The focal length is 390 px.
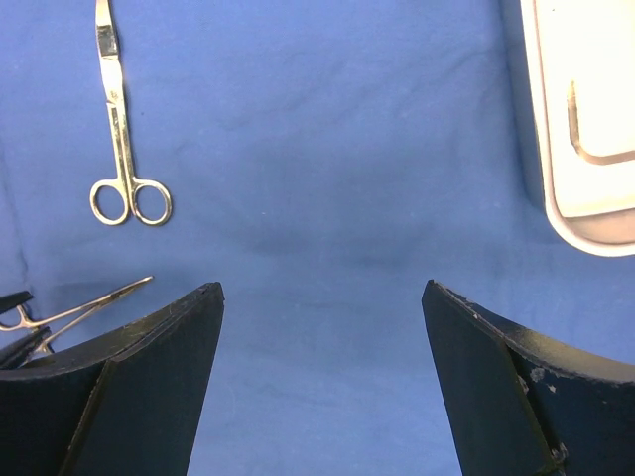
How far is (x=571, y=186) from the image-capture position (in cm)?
19.6

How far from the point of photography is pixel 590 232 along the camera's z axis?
189 millimetres

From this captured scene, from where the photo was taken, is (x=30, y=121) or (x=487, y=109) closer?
(x=487, y=109)

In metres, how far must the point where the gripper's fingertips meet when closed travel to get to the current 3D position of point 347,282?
0.078

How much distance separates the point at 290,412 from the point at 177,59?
8.68 inches

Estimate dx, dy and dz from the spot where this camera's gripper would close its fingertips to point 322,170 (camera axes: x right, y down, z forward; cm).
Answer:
(0.0, -5.8, 6.3)

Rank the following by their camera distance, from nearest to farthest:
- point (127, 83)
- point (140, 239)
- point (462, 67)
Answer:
point (462, 67) → point (127, 83) → point (140, 239)

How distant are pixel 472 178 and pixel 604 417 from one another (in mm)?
164

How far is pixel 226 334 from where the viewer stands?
24.5 centimetres

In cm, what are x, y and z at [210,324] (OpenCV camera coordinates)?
(-4.0, 2.8, 13.5)

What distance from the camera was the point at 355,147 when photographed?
20.7 centimetres

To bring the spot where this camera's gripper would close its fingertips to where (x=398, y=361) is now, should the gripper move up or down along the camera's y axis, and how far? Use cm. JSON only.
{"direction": "down", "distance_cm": 5.2}

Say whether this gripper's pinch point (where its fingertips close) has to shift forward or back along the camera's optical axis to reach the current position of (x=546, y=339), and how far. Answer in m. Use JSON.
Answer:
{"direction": "back", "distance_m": 0.058}

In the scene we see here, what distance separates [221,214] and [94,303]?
11.1 cm

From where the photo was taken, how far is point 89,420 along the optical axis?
0.066 metres

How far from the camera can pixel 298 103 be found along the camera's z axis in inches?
8.11

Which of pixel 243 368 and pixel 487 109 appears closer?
pixel 487 109

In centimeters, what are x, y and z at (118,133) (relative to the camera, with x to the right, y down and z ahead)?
(-11.9, -6.4, 22.3)

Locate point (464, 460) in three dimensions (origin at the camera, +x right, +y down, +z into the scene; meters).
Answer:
(0.039, 0.060, 0.108)

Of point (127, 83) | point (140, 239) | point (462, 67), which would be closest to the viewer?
point (462, 67)

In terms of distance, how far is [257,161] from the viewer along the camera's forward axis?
216mm

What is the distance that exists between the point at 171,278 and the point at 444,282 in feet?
0.539

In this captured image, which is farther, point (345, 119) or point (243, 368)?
point (243, 368)

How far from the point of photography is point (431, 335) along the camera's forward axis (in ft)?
0.465

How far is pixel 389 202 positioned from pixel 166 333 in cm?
14.3

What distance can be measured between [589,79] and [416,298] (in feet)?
0.452

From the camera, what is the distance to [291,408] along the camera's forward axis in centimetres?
25.1
